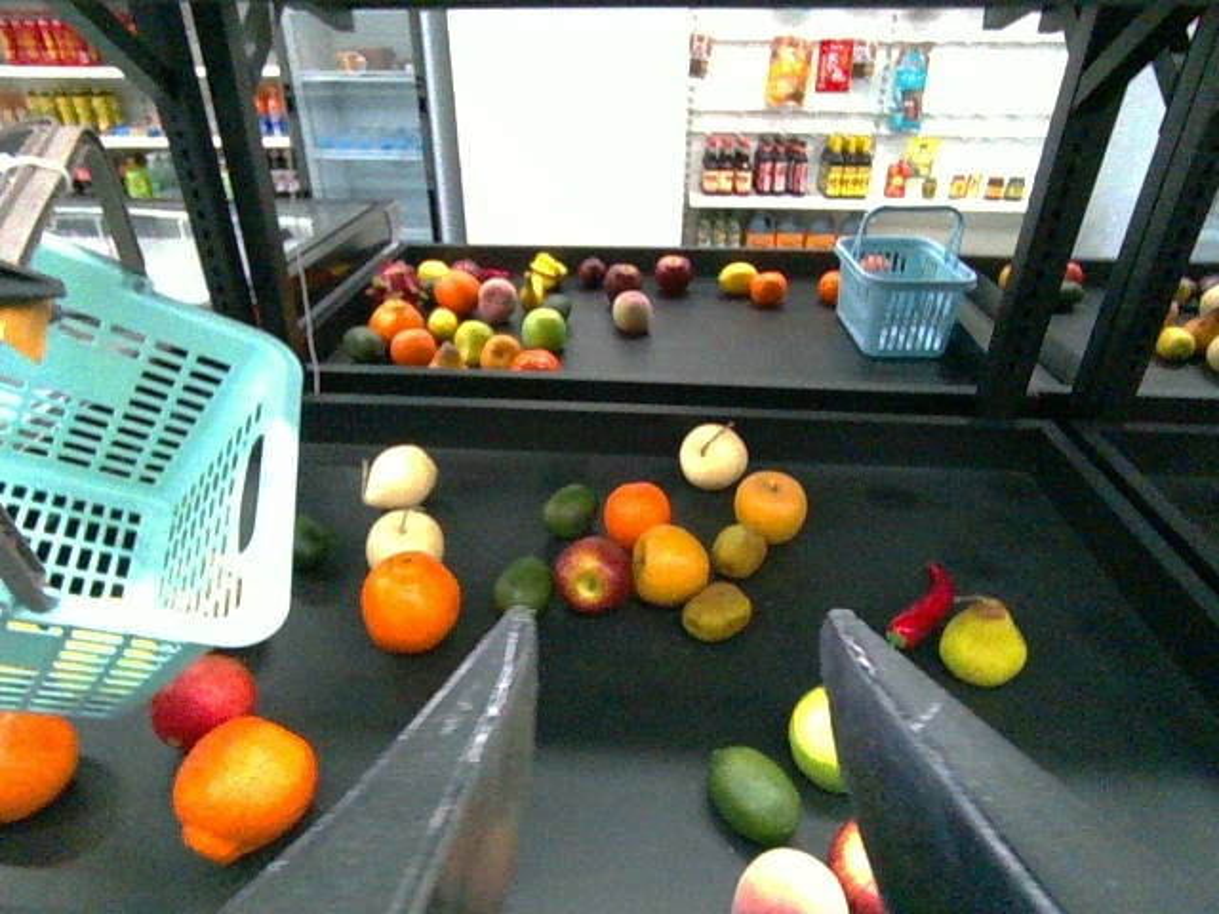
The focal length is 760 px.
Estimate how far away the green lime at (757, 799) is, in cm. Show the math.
Actual span ≈ 8.1 cm
Edges: (711, 754), (791, 833)
Span in pixels = √((791 − 711)² + (833 − 754)²) = 112 px
Depth = focal length × actual span / span in pixels = 760 × 8.1 / 112 = 55.0 cm
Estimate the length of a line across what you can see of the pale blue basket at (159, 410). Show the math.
Actual span ≈ 29.5 cm
Edges: (151, 290), (151, 694)
Span in pixels = 694 − 290 = 404 px
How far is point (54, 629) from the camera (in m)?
0.405
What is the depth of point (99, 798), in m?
0.606
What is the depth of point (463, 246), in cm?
170.1
